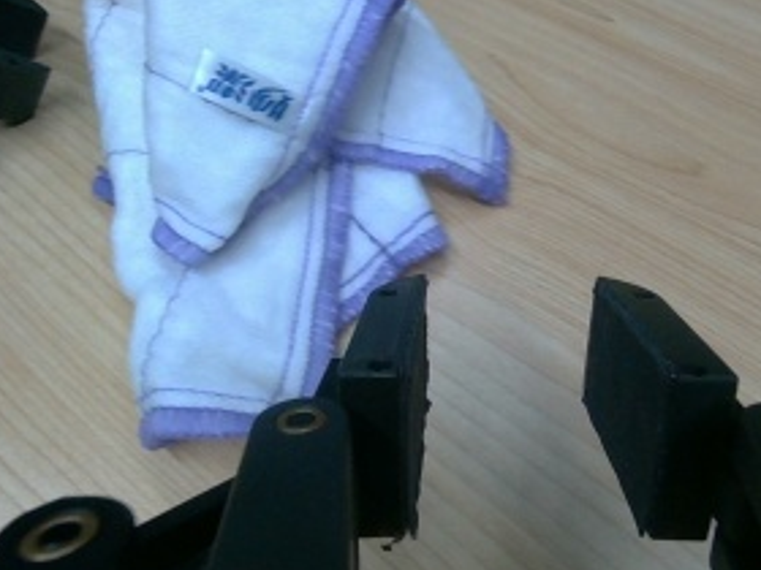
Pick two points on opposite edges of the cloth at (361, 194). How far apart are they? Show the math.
Physical span ≈ 12.2 cm
Edges: (116, 212), (509, 184)
Apparent span = √((509 − 116)² + (212 − 184)²) = 394 px
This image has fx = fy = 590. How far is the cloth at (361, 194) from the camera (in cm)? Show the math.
Depth = focal length × physical span / apparent span = 590 × 12.2 / 394 = 18.3 cm
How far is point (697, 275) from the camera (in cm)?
18.7
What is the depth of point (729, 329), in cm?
17.6
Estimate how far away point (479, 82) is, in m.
0.235
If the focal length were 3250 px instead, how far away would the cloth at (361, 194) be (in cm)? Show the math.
Depth = focal length × physical span / apparent span = 3250 × 12.2 / 394 = 100.6 cm
